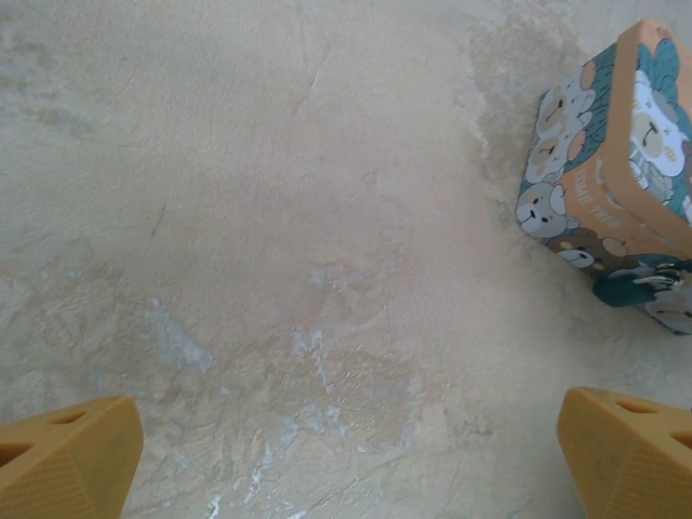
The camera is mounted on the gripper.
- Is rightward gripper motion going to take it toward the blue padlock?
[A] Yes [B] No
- [A]
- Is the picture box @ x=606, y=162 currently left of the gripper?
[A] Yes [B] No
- [B]
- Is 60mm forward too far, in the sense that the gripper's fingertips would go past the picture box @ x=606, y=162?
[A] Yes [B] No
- [B]
